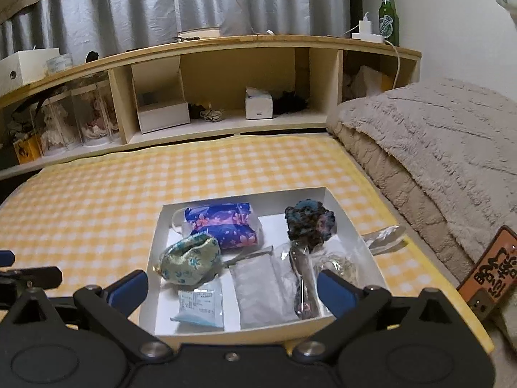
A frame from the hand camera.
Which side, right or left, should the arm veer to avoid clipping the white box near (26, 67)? right
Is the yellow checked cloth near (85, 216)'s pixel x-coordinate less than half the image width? yes
